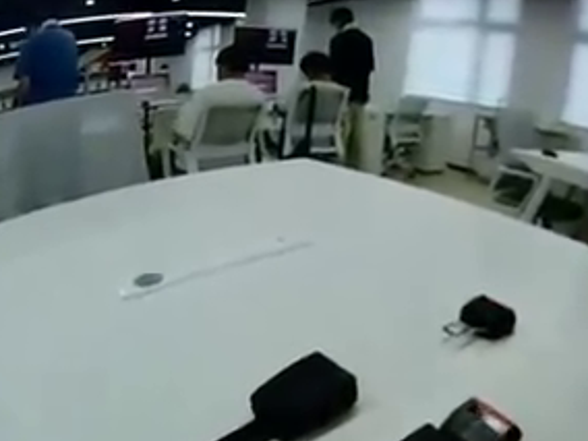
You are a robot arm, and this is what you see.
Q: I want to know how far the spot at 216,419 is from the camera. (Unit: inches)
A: The depth is 12.2 inches.
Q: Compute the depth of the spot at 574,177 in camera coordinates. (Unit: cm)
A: Roughly 168.6 centimeters from the viewpoint.
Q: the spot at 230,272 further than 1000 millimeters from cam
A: no
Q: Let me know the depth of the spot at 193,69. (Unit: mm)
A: 5589 millimeters from the camera.
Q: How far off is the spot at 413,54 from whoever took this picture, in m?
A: 4.696 meters or so.
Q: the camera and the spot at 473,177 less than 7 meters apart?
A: yes
